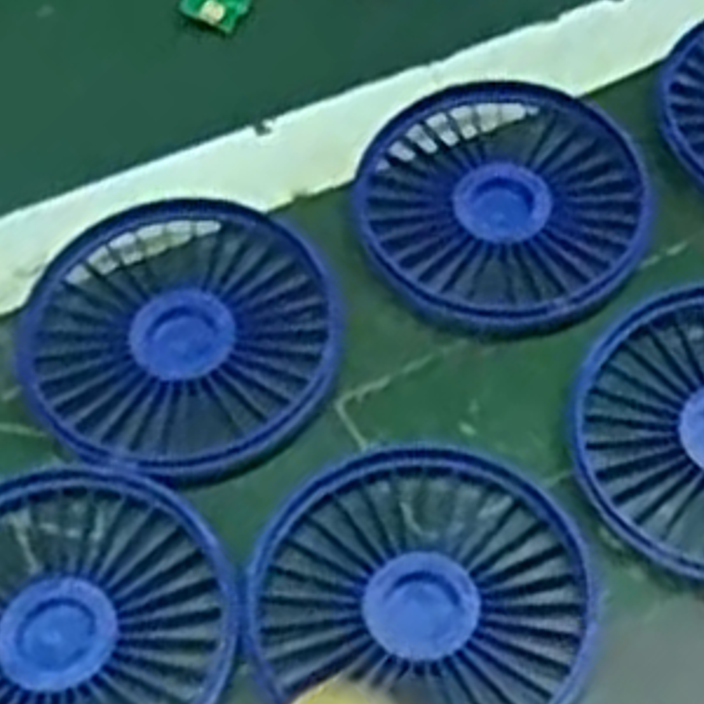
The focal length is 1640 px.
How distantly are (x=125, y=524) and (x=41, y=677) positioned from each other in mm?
45

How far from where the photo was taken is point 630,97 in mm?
524

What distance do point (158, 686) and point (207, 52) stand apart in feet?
2.143

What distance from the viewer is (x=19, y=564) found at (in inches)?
17.36

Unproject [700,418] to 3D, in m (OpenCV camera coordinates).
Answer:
(0.095, 0.018, 0.446)

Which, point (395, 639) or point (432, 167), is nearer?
point (395, 639)

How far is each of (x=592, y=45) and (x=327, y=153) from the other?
0.330 feet

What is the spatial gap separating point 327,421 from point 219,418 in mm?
30

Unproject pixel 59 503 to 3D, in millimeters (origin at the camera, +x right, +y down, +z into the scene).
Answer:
(-76, 39, 447)

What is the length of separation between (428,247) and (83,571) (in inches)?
5.17

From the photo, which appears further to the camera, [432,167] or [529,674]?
[432,167]

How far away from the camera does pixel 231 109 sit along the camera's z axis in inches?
41.02

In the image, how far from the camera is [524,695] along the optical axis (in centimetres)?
41.0

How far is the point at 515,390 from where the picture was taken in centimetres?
46.3

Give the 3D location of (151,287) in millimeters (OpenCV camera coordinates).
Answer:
(-57, -19, 479)

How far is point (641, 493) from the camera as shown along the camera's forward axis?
439 millimetres

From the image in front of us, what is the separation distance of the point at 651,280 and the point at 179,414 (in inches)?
5.57

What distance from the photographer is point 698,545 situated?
1.409 feet

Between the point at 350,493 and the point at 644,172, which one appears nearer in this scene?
the point at 350,493

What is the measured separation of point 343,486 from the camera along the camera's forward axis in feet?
1.451

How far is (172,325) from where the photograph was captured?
1.550ft
